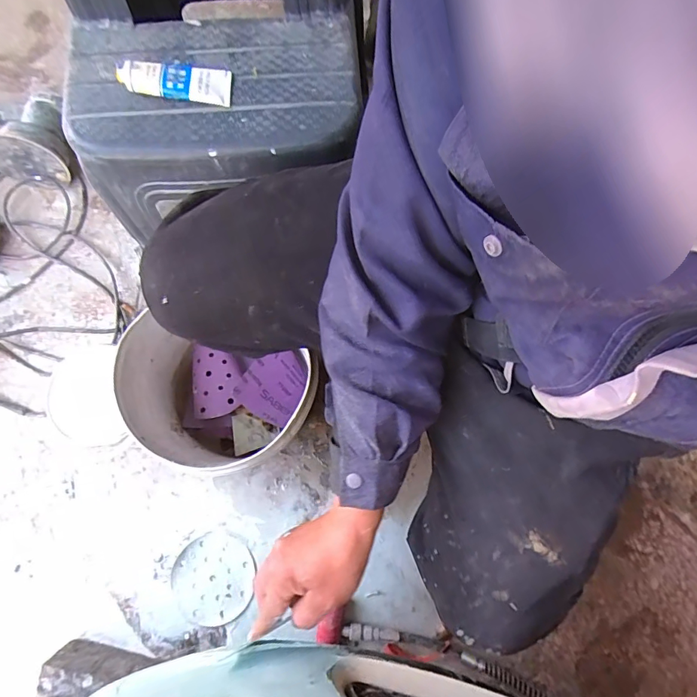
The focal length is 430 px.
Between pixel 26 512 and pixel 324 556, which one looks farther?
pixel 26 512

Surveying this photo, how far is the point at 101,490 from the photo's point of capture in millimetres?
770

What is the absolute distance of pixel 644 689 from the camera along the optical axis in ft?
2.370

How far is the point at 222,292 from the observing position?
16.06 inches

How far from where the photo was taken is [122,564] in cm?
74.6

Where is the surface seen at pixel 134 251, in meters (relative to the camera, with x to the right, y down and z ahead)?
(-0.438, -0.199, 0.876)

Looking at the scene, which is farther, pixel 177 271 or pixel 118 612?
pixel 118 612

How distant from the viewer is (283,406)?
72.3cm

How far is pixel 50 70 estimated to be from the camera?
101.9cm

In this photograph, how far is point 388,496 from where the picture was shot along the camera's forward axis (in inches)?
15.98

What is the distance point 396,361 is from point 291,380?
392mm

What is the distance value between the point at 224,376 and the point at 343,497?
378 mm

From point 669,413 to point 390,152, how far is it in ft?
0.765

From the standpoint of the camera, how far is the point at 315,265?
1.371 ft

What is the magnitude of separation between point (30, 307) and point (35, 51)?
27.64 inches

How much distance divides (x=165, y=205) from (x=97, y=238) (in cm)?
37.1

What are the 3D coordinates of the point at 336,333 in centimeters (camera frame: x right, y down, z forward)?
(-1.0, -1.3, 37.7)

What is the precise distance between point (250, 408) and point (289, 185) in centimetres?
37.8

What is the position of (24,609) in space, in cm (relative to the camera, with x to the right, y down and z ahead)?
(-55.9, 45.0, 73.8)

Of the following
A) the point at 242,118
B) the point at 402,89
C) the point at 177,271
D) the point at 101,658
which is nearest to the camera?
the point at 402,89

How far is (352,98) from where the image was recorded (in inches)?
23.33

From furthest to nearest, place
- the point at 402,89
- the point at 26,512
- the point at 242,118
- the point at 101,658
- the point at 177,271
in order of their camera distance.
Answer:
1. the point at 26,512
2. the point at 101,658
3. the point at 242,118
4. the point at 177,271
5. the point at 402,89

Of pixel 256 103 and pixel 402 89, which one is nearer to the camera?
pixel 402 89
